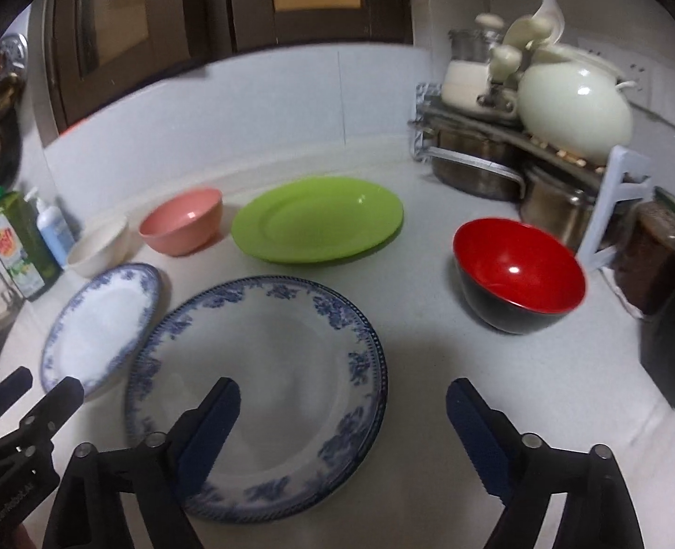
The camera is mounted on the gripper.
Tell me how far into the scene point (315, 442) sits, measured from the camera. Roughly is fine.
6in.

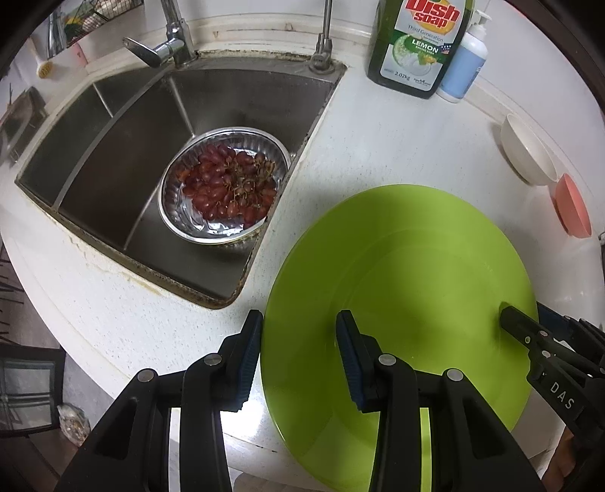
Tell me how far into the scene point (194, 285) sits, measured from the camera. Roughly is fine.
14in.

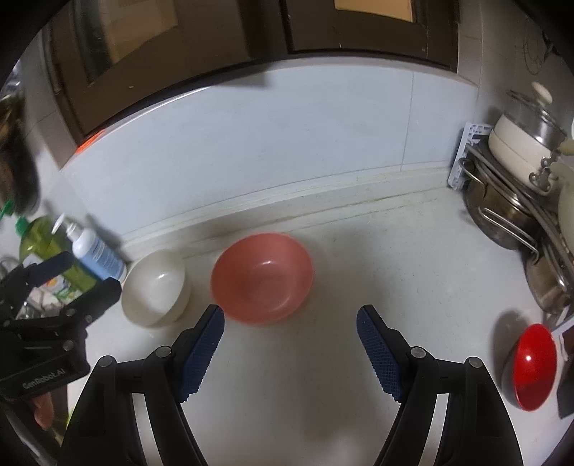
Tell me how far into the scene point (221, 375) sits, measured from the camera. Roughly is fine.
9in.

